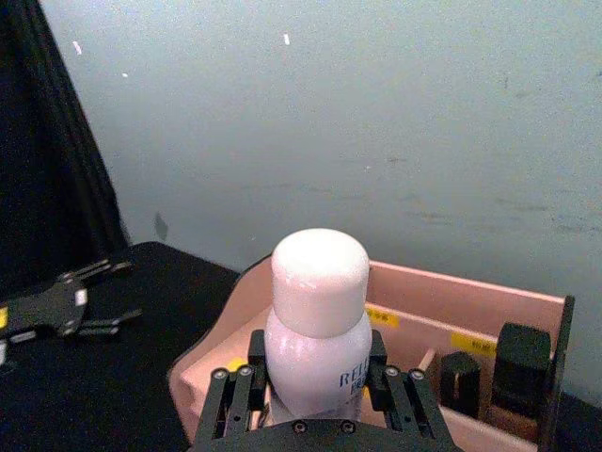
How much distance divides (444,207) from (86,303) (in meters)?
0.388

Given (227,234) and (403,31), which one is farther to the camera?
(227,234)

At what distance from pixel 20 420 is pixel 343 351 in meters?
0.484

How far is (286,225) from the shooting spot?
560 millimetres

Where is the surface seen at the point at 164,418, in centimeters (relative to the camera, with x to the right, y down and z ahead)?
(-14.5, 20.7, 39.6)

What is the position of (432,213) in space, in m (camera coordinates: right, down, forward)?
(0.142, -0.014, 0.392)

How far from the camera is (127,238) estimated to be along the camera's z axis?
3.402 feet

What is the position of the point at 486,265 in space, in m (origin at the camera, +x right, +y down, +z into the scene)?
(0.190, 0.039, 0.373)

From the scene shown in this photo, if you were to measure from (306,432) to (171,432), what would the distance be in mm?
346

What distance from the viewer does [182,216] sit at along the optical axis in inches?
30.34

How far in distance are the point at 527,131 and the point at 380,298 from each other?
0.657ft

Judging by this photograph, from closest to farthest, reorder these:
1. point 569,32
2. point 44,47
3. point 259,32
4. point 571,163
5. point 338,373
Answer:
point 338,373 → point 569,32 → point 571,163 → point 259,32 → point 44,47

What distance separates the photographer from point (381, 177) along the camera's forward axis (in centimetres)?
41.8

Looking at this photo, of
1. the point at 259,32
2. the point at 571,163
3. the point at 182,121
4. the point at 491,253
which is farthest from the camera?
the point at 182,121

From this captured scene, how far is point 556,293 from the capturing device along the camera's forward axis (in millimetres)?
339

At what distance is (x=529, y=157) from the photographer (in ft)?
1.024

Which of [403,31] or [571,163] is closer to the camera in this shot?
[571,163]

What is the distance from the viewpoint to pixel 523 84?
0.968ft

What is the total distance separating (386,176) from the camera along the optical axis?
41.2 cm

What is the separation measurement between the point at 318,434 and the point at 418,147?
0.329 meters

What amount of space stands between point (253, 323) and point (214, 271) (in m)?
0.337

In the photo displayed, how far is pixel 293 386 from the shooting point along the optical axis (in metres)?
0.130

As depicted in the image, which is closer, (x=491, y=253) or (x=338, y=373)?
(x=338, y=373)
